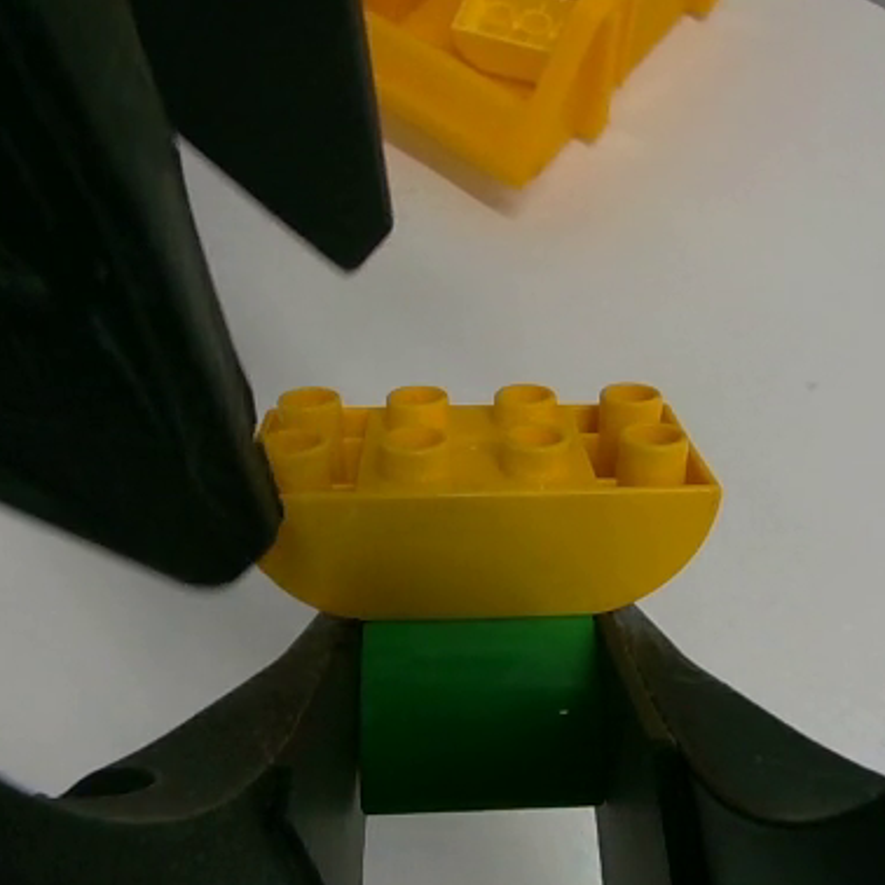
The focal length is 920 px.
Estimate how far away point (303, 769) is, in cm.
8.3
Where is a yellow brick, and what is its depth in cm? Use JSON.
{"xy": [485, 497], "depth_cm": 11.9}
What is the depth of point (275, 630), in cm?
30.7
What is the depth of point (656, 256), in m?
0.363
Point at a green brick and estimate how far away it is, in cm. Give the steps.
Position in the image: (481, 743)
Opposite edges: (485, 621), (489, 809)
Size in the image = sqrt((489 - 485)^2 + (809 - 621)^2) = 188 px
Actual size ≈ 2.4 cm
Depth = focal length * actual size / size in the image = 920 * 2.4 / 188 = 11.7 cm
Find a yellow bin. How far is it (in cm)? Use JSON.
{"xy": [485, 122], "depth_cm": 34.5}
